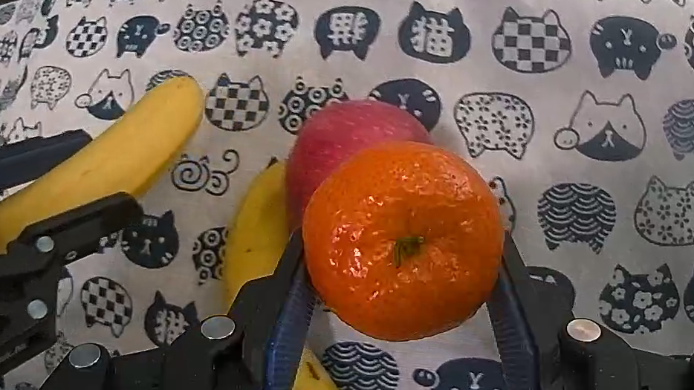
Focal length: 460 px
The orange at pixel [405, 226] is the goal: which vertical direction on screen gets the red apple there? Answer: Down.
Horizontal direction for moving the banana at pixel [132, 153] to the red apple? (left/right) Answer: Right.
Going by the photo, to move the orange at pixel [405, 226] to where the banana is, would you go right or left? Answer: Left.
Is the orange at pixel [405, 226] wider than what fits between fingers that open to 0.07m? Answer: No.
Measured from the camera, is the orange at pixel [405, 226] farther or closer than the red apple? Answer: Closer.
The orange at pixel [405, 226] is the target. Does the banana need to go farther from the camera or closer to it to reach it? Answer with one word. Answer: Closer.
